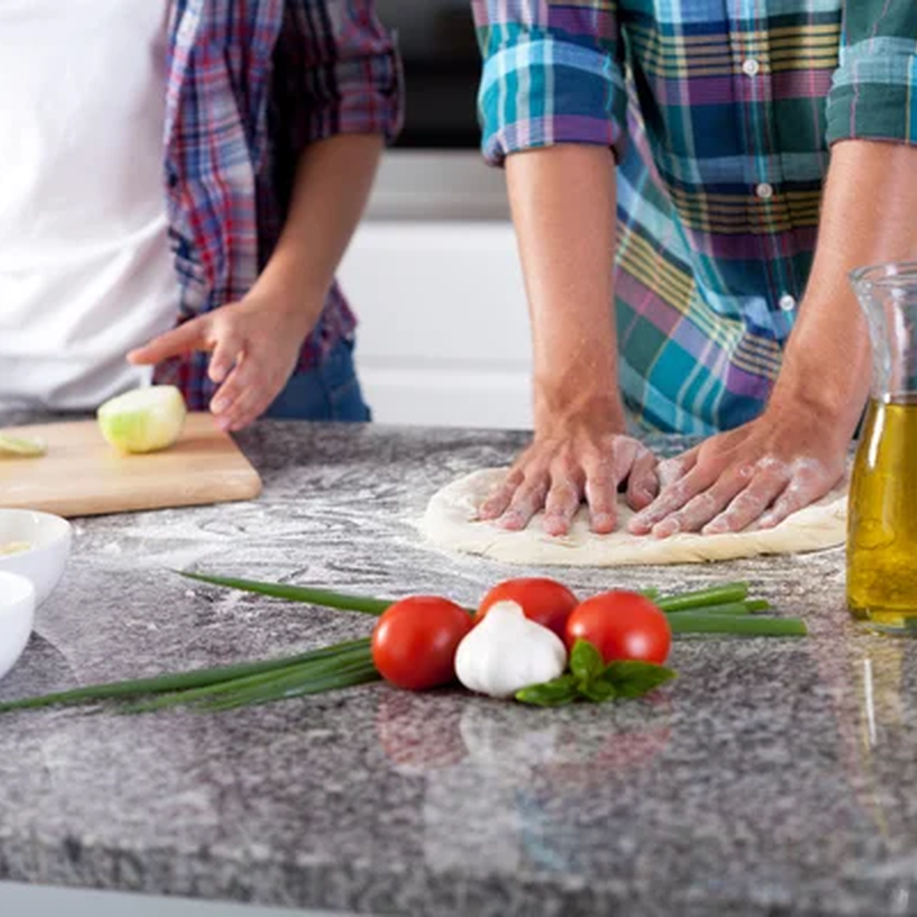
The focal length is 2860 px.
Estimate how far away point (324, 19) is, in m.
2.376
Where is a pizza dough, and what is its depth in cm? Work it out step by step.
Location: (615, 546)
Edges: (422, 528), (844, 537)
Span in pixels = sqrt((844 - 422)**2 + (537 - 528)**2) = 422 px
Physical span ~ 27.7 cm
Depth = focal length * physical span / span in pixels = 2860 * 27.7 / 422 = 187.7 cm
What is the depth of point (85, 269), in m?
2.354
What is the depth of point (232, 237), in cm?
236.3
